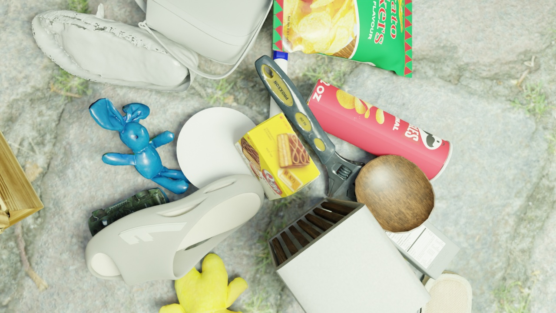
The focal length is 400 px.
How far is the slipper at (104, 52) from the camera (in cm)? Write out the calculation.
Edges: (38, 14), (185, 89)
Physical span across the line of sight: about 24.4 cm
Span in pixels = sqrt((185 - 38)^2 + (89 - 14)^2) = 165 px
Depth = focal length * physical span / span in pixels = 400 * 24.4 / 165 = 59.2 cm
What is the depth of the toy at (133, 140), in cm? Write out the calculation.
Edges: (90, 105), (187, 189)
Physical span across the line of sight: about 18.8 cm
Span in pixels = sqrt((187 - 90)^2 + (189 - 105)^2) = 128 px
Depth = focal length * physical span / span in pixels = 400 * 18.8 / 128 = 58.8 cm
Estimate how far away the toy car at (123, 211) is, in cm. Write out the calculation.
Edges: (88, 226), (164, 192)
Physical span across the line of sight: about 12.3 cm
Span in pixels = sqrt((164 - 88)^2 + (226 - 192)^2) = 83 px
Depth = focal length * physical span / span in pixels = 400 * 12.3 / 83 = 59.3 cm
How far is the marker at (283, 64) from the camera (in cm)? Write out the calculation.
Edges: (280, 51), (277, 114)
Physical span across the line of sight: about 9.9 cm
Span in pixels = sqrt((280 - 277)^2 + (114 - 51)^2) = 63 px
Depth = focal length * physical span / span in pixels = 400 * 9.9 / 63 = 62.9 cm
